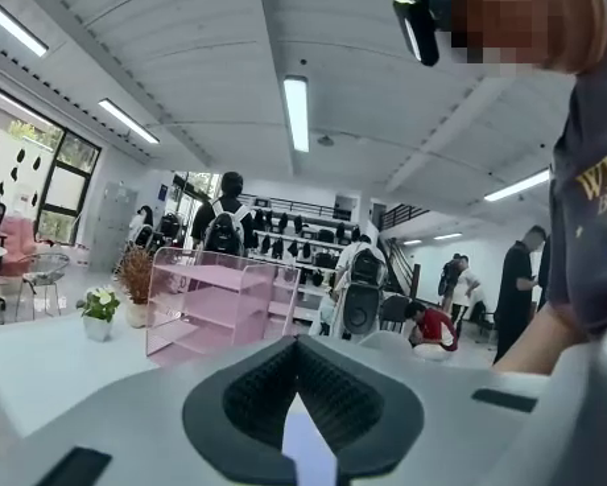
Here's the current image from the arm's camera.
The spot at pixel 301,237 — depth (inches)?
I'd estimate 133.0 in.
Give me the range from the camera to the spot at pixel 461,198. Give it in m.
The depth is 3.513 m.
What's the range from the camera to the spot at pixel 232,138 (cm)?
It's about 302.1 cm away.
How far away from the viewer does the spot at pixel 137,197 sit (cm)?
395.5 cm, roughly.
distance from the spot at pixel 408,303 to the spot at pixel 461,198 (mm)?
roughly 2619 mm
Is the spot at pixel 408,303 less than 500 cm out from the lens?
Yep
